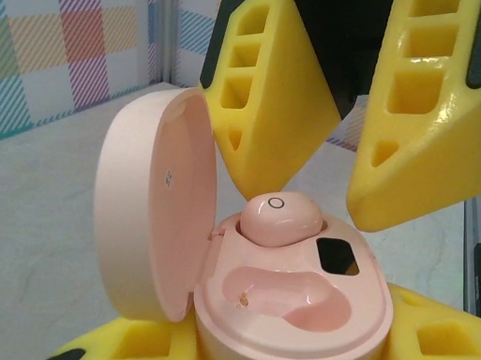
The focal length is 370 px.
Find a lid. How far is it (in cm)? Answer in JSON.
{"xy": [156, 191], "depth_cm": 5.4}
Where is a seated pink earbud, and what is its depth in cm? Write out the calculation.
Pixel: (276, 219)
Opposite edges: (240, 223), (321, 215)
Size in the image = √((321 - 240)² + (223 - 215)²) = 81 px
Actual size ≈ 2.0 cm
Distance from the camera = focal length × actual size / size in the image = 370 × 2.0 / 81 = 9.1 cm
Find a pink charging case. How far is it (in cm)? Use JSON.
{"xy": [280, 303], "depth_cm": 7.2}
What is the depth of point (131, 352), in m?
0.066
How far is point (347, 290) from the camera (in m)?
0.072
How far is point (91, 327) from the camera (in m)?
0.347
